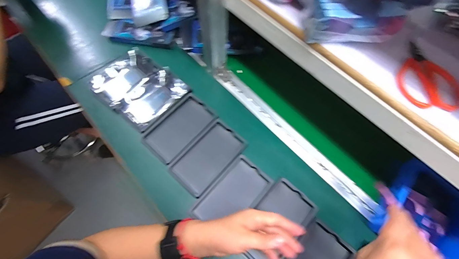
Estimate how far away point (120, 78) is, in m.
0.537
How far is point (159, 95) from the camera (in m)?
0.520
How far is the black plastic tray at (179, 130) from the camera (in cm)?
50.2
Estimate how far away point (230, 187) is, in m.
0.440
